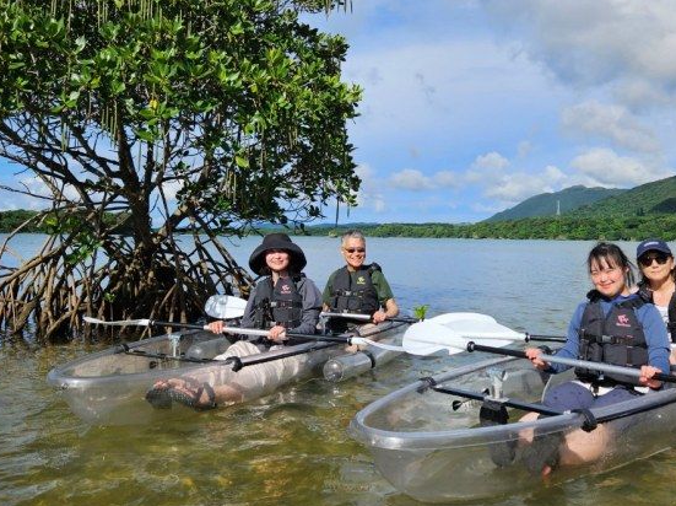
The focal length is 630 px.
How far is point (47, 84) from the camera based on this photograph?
7.84 m

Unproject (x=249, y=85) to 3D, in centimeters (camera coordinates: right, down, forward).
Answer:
(-119, -226, 836)

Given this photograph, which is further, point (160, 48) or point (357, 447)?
point (160, 48)

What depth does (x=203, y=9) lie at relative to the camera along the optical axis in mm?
8593

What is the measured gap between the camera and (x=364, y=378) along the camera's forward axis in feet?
26.0

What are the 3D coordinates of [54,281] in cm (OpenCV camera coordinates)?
(-460, 45, 1040)

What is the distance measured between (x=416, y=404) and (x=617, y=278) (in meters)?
1.84

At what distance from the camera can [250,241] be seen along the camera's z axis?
189 feet

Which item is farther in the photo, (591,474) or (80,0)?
(80,0)

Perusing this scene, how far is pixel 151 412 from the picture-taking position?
18.6 ft

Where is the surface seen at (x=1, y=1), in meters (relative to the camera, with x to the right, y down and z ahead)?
(-4.12, -3.08, 7.62)

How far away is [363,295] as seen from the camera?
8632 millimetres

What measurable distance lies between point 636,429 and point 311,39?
29.7ft

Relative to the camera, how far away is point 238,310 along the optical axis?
810 cm

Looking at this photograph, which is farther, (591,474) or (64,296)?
(64,296)

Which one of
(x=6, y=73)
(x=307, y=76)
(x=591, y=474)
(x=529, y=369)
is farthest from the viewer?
(x=307, y=76)

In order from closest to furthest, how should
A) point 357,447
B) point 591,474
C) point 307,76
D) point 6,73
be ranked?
point 591,474 < point 357,447 < point 6,73 < point 307,76

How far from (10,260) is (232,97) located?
1197 inches

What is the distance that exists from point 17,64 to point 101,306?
4451 mm

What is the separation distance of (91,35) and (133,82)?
69.8 inches

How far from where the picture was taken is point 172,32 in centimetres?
772

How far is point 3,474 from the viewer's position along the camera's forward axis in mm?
4678

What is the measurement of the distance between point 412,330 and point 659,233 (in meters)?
68.6
